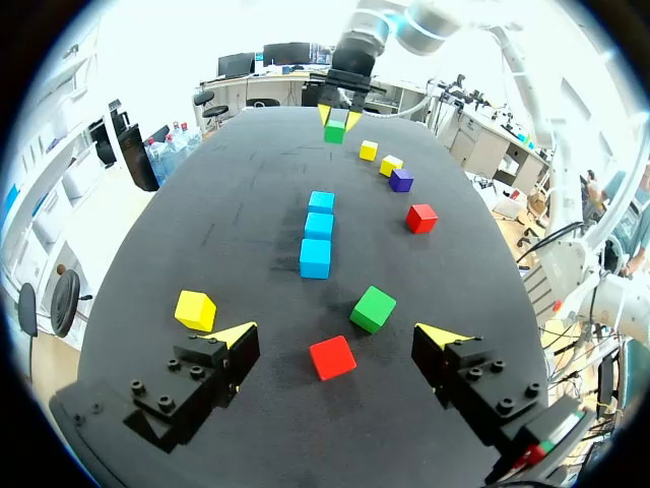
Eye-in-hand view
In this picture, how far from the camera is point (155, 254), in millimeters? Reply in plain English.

From where the picture was taken, point (155, 254) is about 222 millimeters away.

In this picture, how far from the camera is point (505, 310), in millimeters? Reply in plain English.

From where the picture was taken, point (505, 310) is about 220 millimeters away.

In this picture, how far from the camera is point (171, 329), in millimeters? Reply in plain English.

From where the picture was taken, point (171, 329) is about 168 millimeters away.

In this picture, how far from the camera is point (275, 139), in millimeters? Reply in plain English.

From where the picture was taken, point (275, 139) is about 445 millimeters away.

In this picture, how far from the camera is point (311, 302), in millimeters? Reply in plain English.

From where the picture was taken, point (311, 302) is about 214 millimeters away.

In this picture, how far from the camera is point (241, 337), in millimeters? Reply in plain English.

From where the picture was taken, point (241, 337) is about 84 millimeters away.

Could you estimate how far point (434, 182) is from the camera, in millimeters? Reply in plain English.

The range from the camera to point (434, 182) is 393 millimeters.

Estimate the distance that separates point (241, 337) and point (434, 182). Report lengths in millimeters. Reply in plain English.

A string stretched from point (241, 337) to point (434, 182) would measure 433 millimeters.

